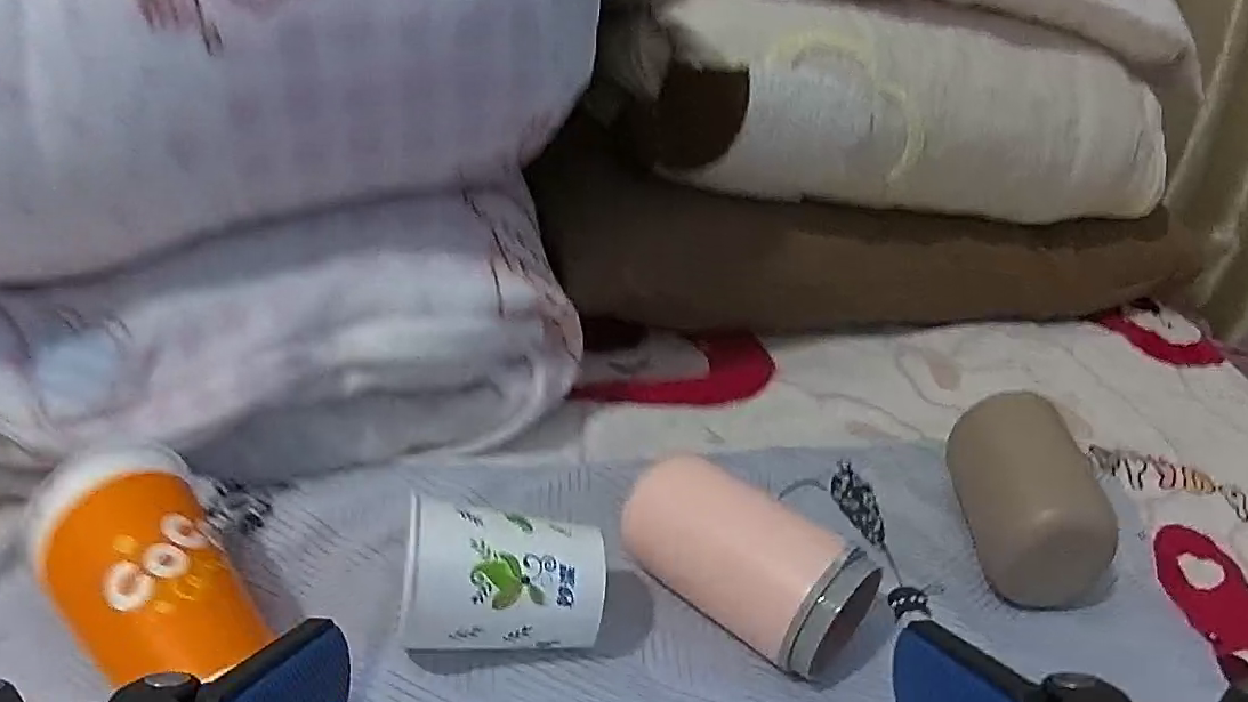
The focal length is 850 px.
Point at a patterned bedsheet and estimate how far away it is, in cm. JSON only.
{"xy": [1230, 590], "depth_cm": 46.3}
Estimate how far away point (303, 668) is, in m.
0.122
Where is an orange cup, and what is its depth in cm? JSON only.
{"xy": [145, 582], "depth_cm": 28.1}
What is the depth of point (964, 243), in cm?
63.4
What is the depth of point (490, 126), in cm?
39.8
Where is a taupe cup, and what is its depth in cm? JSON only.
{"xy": [1037, 513], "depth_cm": 37.9}
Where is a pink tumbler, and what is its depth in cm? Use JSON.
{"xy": [745, 582], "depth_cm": 35.1}
